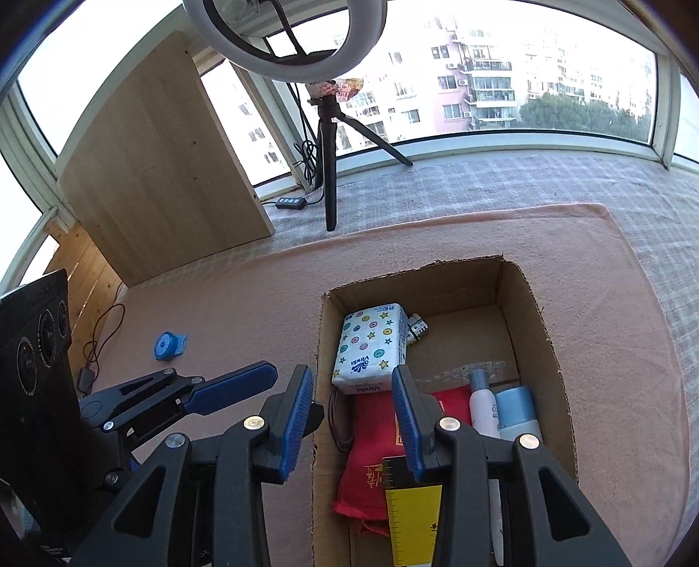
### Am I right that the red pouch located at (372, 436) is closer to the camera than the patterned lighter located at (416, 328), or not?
Yes

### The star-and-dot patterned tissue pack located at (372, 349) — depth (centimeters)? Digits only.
20.2

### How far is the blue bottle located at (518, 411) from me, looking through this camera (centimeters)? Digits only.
15.0

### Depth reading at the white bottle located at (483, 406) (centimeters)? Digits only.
15.6

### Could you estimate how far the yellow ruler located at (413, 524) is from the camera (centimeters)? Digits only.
11.9

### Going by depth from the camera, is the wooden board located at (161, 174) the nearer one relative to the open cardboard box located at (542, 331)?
No

